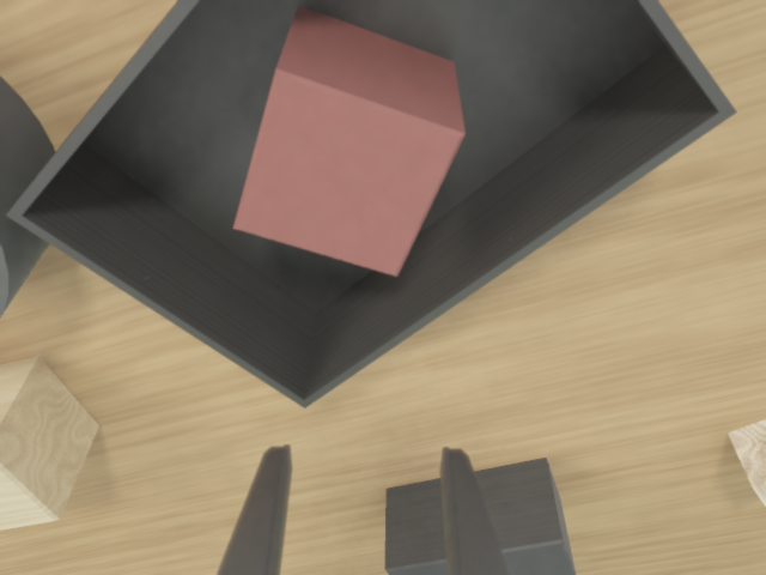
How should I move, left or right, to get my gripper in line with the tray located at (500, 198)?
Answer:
right
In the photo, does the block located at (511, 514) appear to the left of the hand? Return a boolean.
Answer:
false
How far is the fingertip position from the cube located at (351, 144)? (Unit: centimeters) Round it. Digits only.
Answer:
10
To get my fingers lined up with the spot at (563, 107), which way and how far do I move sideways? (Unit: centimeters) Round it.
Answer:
right 6
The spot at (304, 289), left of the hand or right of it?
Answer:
left
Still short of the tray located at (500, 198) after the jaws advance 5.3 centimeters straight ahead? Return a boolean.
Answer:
true
